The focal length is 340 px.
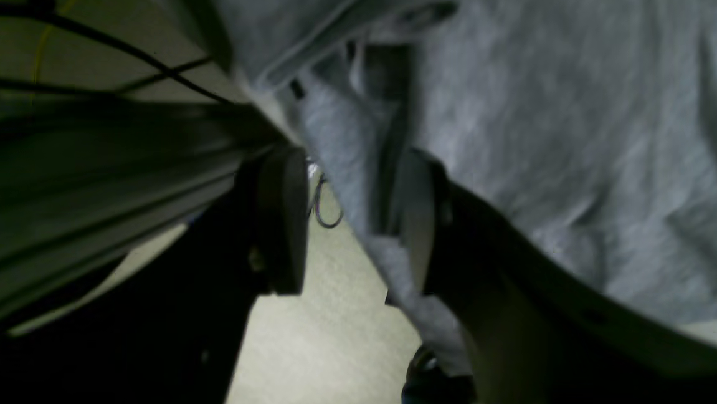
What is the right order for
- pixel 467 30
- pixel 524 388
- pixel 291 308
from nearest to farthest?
1. pixel 524 388
2. pixel 467 30
3. pixel 291 308

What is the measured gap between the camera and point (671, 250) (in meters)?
0.171

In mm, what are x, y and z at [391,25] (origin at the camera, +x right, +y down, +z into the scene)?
(14, -74, 142)

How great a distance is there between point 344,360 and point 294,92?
3.567 ft

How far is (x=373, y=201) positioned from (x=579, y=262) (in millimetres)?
105

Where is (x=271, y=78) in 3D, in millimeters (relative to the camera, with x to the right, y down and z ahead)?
(-40, -57, 157)

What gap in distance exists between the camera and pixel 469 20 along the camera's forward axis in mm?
143

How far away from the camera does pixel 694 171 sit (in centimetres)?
15.7

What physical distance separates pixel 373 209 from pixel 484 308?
10.3 cm

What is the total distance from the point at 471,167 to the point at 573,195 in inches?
1.90

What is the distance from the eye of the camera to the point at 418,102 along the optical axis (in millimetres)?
151

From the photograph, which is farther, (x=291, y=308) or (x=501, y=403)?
(x=291, y=308)

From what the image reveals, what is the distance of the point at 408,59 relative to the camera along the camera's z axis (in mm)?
151

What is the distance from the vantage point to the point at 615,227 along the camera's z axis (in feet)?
0.534

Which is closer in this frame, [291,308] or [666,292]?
[666,292]

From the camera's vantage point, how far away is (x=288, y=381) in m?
1.160

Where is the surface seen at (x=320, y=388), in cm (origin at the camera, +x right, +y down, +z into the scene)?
(-12.7, 62.2, 114.6)

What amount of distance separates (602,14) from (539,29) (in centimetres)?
2.6

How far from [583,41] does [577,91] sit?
21 mm

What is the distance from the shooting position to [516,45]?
0.484ft

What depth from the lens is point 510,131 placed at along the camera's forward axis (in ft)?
0.509

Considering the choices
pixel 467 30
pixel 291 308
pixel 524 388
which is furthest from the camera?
pixel 291 308
